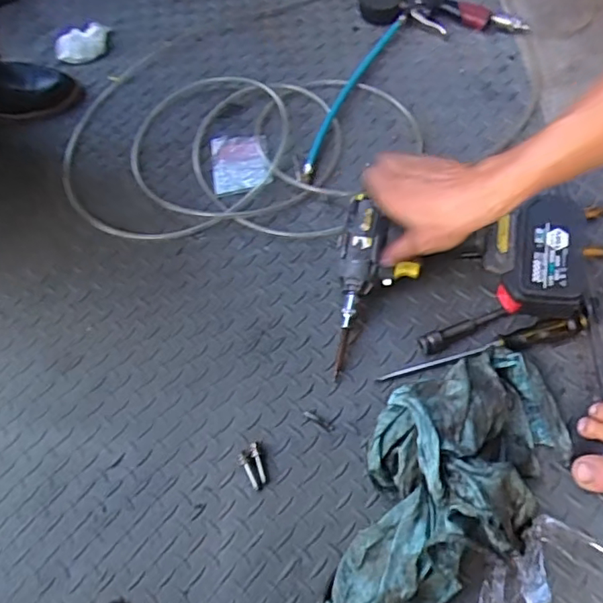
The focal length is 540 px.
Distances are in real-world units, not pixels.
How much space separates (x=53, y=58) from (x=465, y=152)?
0.697 metres

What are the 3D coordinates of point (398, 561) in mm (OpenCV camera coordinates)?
(89, 238, 493)

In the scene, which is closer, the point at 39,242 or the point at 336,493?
the point at 336,493

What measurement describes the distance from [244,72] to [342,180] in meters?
0.274

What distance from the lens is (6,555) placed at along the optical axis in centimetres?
55.9

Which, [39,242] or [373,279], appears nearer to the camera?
[373,279]

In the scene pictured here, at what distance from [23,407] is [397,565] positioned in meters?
0.450

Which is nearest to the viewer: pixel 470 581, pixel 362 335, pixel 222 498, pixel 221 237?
pixel 470 581

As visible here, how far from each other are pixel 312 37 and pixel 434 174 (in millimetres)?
492

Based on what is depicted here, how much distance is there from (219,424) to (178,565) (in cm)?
14.6

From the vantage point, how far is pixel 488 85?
82.4 cm

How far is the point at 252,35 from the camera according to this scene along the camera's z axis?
2.976 feet

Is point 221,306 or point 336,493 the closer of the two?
point 336,493

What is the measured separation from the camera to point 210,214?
2.371ft

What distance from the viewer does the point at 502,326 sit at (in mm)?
635

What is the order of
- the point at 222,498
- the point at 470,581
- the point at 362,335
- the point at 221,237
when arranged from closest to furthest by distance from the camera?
the point at 470,581
the point at 222,498
the point at 362,335
the point at 221,237

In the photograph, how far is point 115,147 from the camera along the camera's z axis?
0.815 metres

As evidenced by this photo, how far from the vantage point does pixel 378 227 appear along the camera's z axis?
0.620m

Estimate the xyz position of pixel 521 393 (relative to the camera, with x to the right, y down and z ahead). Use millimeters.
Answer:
(239, 100, 585)

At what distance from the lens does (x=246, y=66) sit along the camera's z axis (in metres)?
0.877

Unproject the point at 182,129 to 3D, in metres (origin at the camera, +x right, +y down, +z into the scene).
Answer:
(-0.184, -0.265, 0.830)

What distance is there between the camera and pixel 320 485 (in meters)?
0.568

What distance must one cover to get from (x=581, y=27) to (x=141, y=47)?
72.6 centimetres
